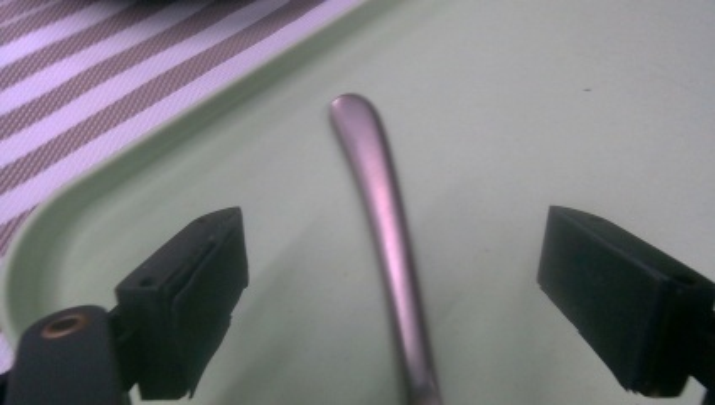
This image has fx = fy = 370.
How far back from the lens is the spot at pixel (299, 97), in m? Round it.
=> About 0.15 meters
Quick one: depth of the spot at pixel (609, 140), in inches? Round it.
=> About 6 inches
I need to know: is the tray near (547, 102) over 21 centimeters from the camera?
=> No
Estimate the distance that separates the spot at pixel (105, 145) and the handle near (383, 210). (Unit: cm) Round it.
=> About 11 centimeters
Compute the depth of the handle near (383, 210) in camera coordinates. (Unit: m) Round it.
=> About 0.13 meters
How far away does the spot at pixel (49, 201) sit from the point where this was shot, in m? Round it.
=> About 0.12 meters
